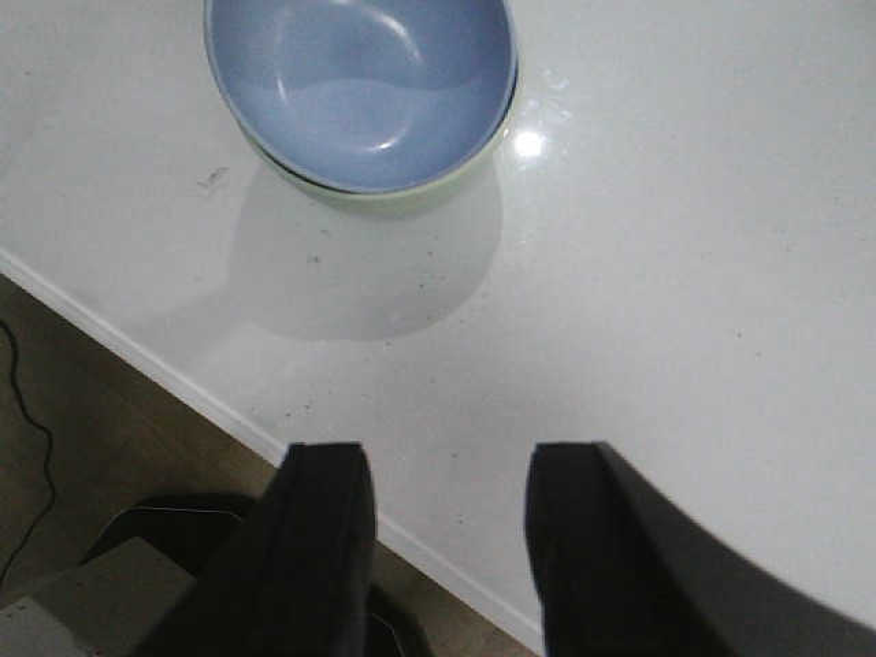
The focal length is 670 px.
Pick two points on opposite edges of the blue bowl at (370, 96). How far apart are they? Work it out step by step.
True span ≈ 12.6 cm
Edges: (223, 97), (511, 97)
Span in pixels = 511 - 223 = 288 px
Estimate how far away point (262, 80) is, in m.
0.327
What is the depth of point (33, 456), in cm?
112.8
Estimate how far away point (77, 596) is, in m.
0.713
